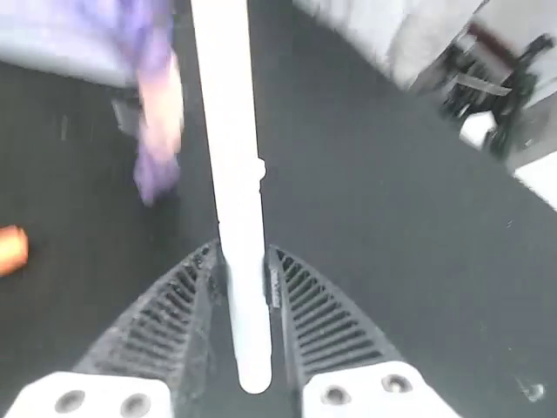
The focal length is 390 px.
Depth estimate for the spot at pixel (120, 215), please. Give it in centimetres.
26.3 centimetres, roughly.
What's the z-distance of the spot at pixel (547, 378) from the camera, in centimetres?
Maybe 30.5 centimetres.
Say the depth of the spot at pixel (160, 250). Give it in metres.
Roughly 0.263 metres.
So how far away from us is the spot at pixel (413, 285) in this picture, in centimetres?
Looks like 30.2 centimetres.
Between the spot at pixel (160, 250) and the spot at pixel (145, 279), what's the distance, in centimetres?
I get 2.1 centimetres.
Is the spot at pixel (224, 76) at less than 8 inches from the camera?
Yep
